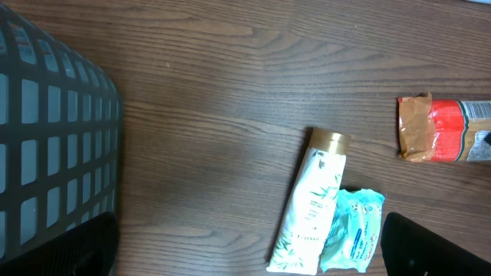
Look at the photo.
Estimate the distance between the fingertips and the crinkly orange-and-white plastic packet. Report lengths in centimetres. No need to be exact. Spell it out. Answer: Thirty-six centimetres.
